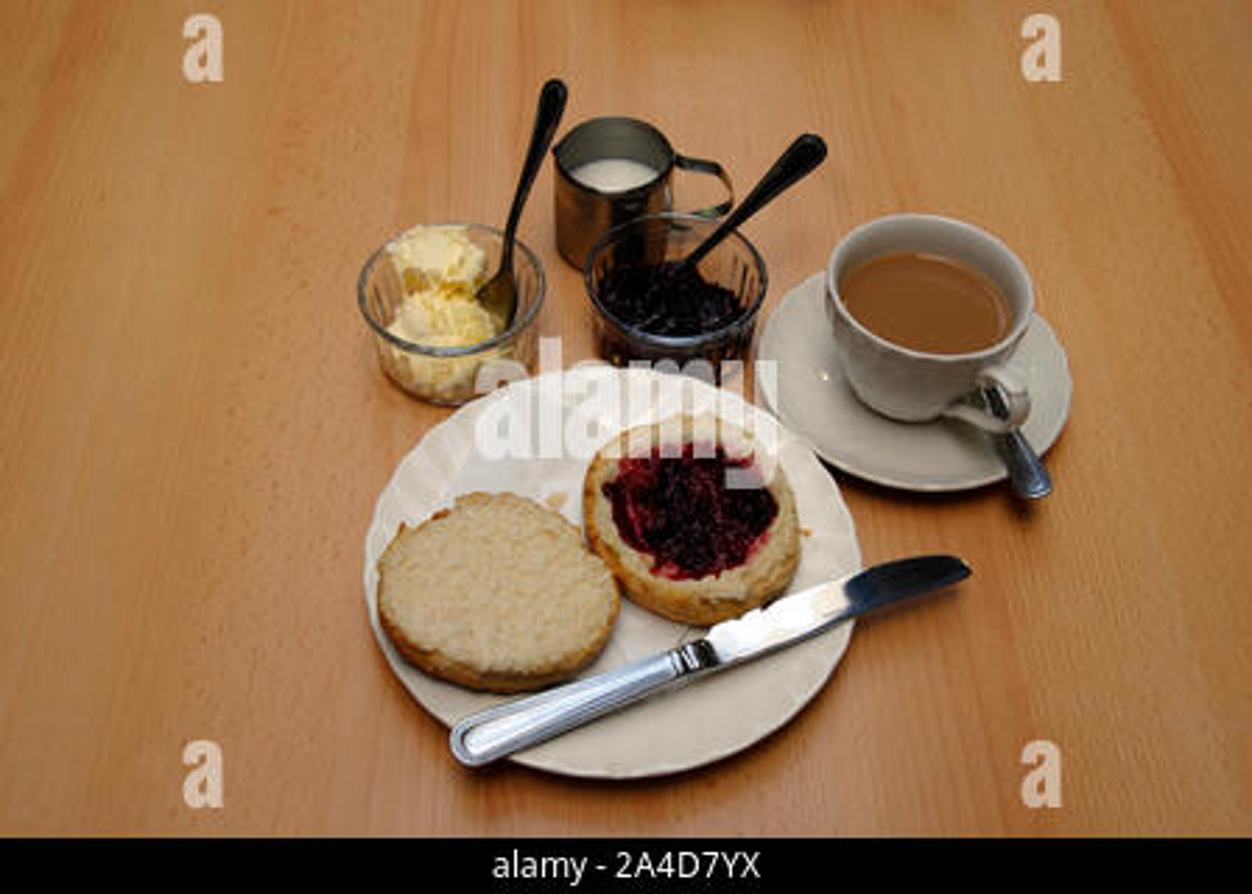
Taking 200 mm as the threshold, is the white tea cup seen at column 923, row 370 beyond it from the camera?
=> Yes
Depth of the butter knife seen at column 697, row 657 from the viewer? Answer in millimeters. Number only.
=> 516
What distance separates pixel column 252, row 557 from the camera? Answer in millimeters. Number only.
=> 566
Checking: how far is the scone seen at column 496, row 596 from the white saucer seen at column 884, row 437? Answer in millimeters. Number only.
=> 181
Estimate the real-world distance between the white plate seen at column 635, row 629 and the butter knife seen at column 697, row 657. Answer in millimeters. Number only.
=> 32
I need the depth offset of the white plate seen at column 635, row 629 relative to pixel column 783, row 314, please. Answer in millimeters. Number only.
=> -94
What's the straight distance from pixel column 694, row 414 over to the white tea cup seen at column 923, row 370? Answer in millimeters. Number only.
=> 97
